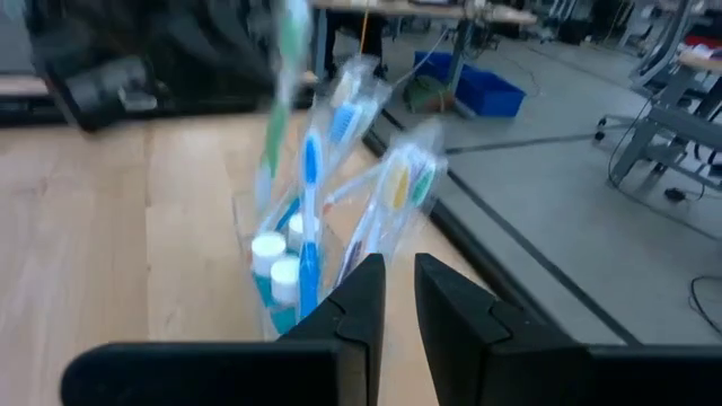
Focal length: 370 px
Seen from the camera, the point at [507, 282] lies at a depth of 354 mm.
The point at [596, 23] and the point at [487, 268] sit about 6558 mm from each other.
Between the point at [588, 106] and the point at [545, 104], the distance is 494 mm.
The point at [487, 268] is at a depth of 369 mm.
The point at [588, 106] sits 3574 mm from the camera.
Of the point at [596, 23] and the point at [545, 104], the camera is closer to the point at [545, 104].
The camera sees the point at [229, 338] at a depth of 286 mm.
